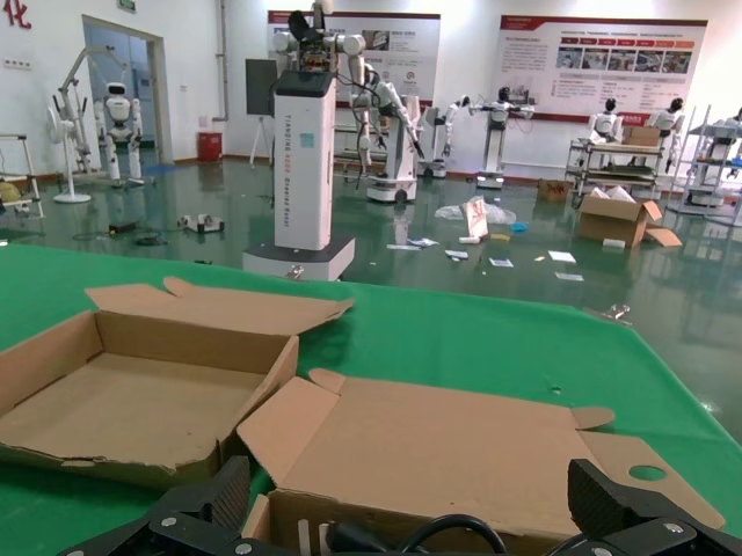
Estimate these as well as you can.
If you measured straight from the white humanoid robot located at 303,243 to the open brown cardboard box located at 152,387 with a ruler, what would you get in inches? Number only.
87.2
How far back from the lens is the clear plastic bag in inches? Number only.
192.8
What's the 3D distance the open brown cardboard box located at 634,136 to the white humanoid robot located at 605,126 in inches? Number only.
14.2
